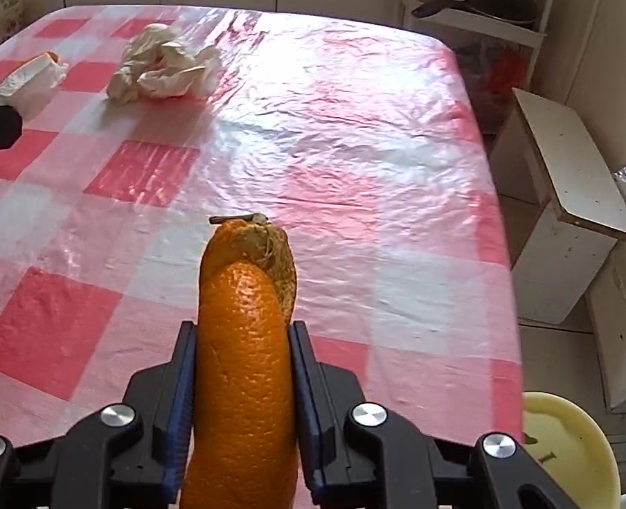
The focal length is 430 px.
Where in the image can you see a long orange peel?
(241, 412)

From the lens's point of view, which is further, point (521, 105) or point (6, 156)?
point (521, 105)

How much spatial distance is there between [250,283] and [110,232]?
120 millimetres

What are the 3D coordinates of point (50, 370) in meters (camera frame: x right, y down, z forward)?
(-0.105, 0.050, 0.146)

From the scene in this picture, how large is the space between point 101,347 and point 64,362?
0.058 ft

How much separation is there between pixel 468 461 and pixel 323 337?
10.4 centimetres

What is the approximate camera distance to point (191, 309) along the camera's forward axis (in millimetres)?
176

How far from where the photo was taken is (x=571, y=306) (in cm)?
68.4

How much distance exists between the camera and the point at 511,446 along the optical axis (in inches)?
2.83

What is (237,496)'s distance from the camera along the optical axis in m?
0.081

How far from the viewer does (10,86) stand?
132 millimetres

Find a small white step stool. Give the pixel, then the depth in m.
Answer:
[563, 197], 0.546 m

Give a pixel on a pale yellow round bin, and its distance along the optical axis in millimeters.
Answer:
(573, 460), 351 millimeters

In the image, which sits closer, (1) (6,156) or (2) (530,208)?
(1) (6,156)

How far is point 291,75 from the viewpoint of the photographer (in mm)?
324

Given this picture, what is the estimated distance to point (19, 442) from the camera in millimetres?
122

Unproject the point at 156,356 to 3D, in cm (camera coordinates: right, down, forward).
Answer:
(-6.2, 4.2, 15.9)

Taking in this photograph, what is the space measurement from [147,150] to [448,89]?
0.250m

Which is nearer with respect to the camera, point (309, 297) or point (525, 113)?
point (309, 297)

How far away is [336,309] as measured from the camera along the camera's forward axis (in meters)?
0.185
